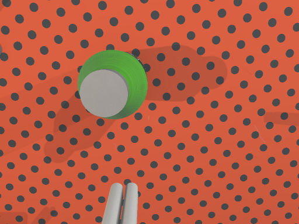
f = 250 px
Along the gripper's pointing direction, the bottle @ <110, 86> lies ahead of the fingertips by 5 centimetres.
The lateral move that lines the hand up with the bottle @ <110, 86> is 1 centimetre to the left.
